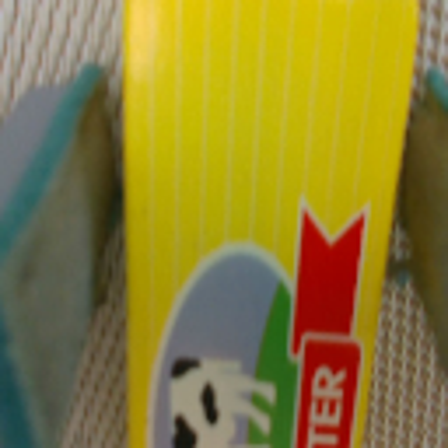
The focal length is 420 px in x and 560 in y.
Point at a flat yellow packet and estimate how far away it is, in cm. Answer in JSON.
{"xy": [264, 159], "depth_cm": 4.3}
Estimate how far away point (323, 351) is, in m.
0.047
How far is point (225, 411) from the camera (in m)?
0.048
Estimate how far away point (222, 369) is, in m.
0.047
